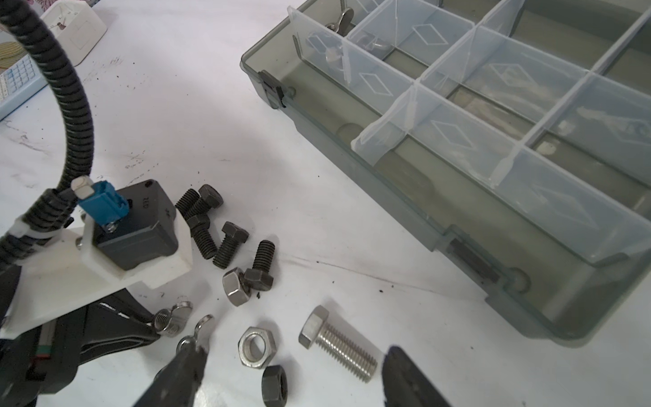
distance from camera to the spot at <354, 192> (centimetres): 25.6
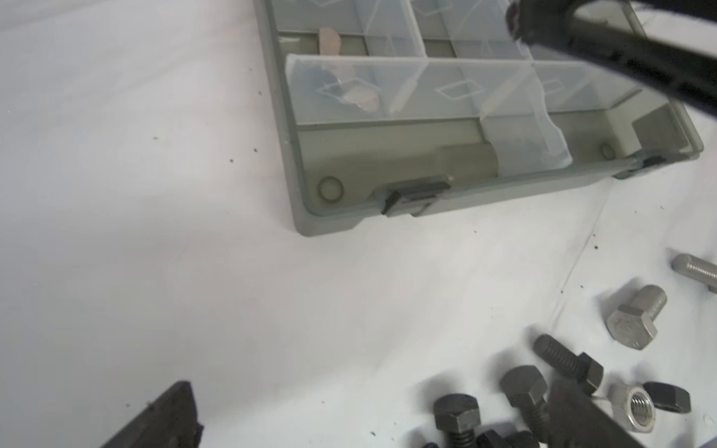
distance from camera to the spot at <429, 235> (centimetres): 21.9
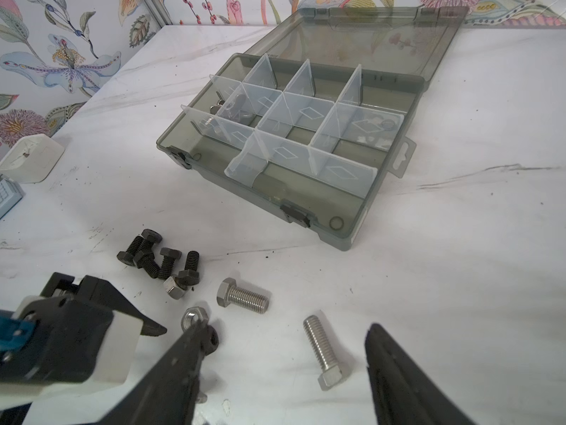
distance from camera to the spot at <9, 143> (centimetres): 53.6
